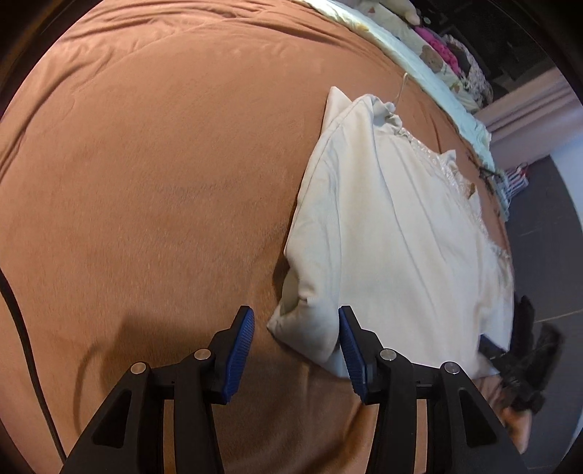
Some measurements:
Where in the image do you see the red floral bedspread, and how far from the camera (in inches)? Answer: not in the image
